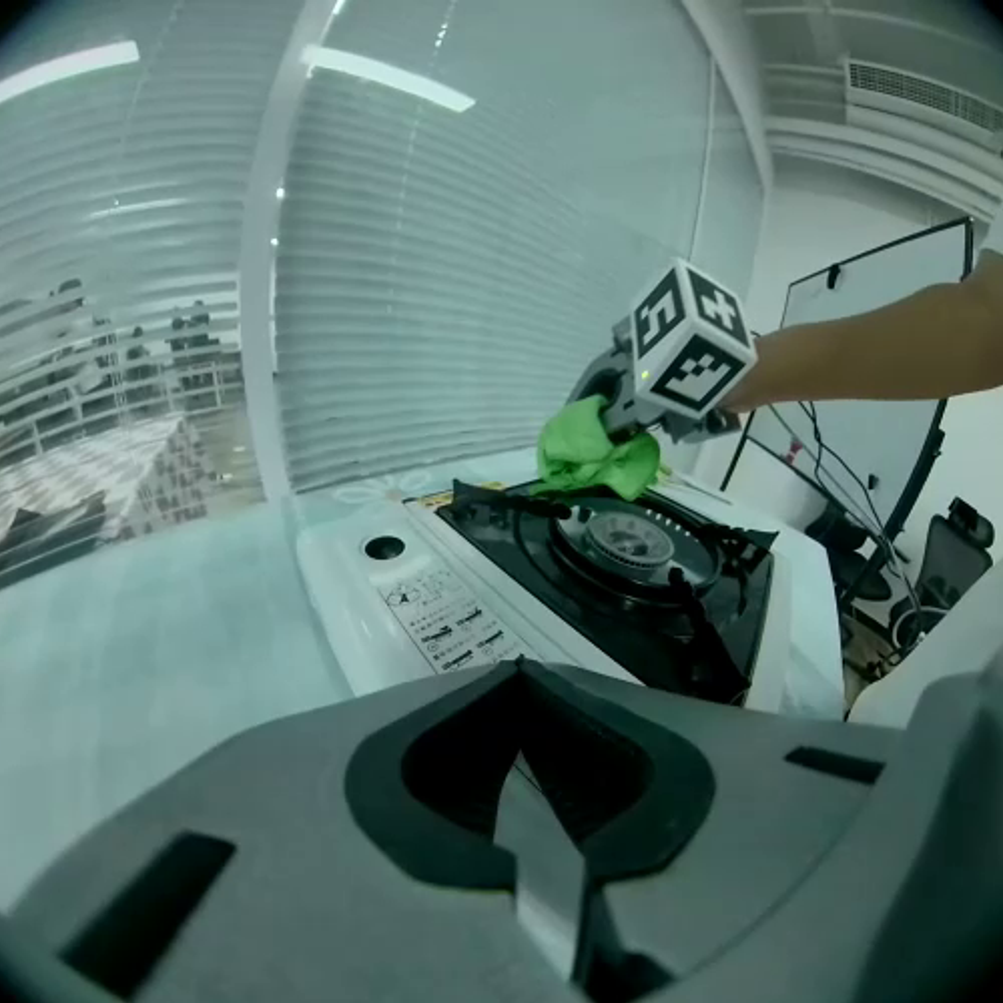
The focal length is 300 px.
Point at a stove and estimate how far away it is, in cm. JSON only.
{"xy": [650, 594], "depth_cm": 16.0}
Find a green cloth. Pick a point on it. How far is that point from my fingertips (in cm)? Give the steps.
Where the fingertips would meet: at (526, 651), depth ≈ 11.0 cm
Green cloth: at (574, 450), depth ≈ 27.9 cm
Ahead = object depth − fingertip depth = 27.9 − 11.0 = 16.9 cm
Right of the fingertips ≈ 5.7 cm
Down from the fingertips ≈ -11.2 cm
Total distance = √(ahead² + right² + down²) = √(16.9² + 5.7² + (-11.2)²) = 21.1 cm
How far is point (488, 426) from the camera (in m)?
0.560
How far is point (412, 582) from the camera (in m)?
0.148
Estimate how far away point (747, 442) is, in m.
1.495
